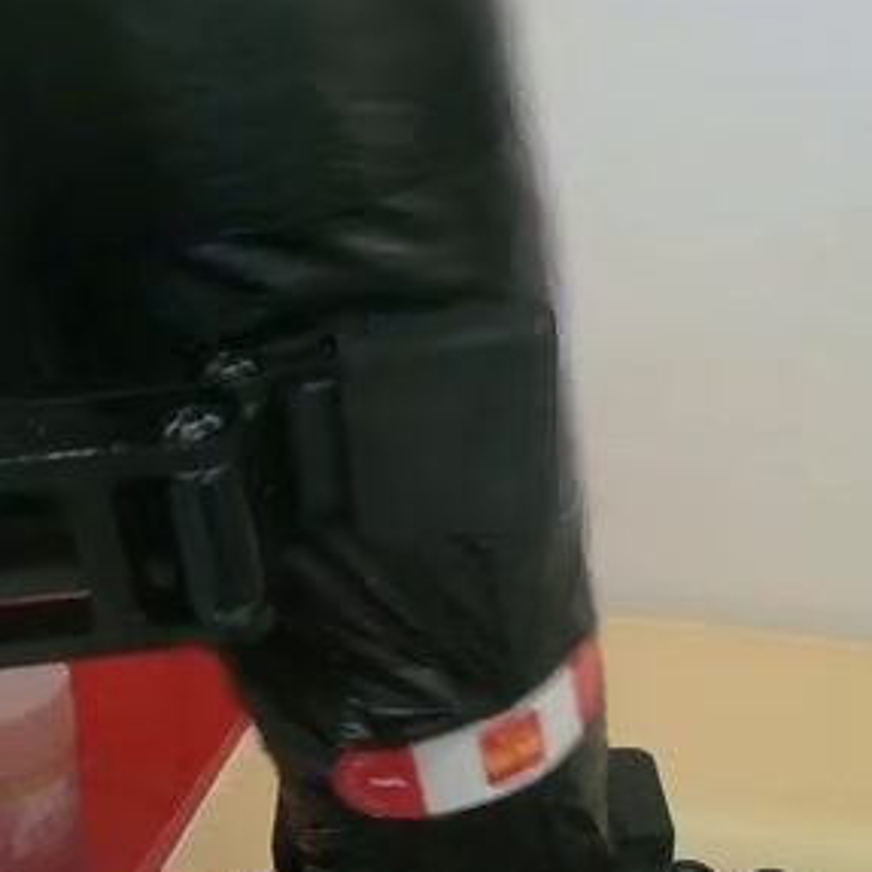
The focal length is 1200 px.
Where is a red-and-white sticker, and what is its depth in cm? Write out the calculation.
Pixel: (478, 764)
Edge pixels: (356, 808), (598, 694)
Apparent span = sqrt((598 - 356)**2 + (808 - 694)**2) = 268 px
True span ~ 2.9 cm
Depth = focal length * true span / apparent span = 1200 * 2.9 / 268 = 13.0 cm
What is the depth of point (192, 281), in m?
0.098
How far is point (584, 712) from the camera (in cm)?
12.9
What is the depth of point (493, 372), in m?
0.100
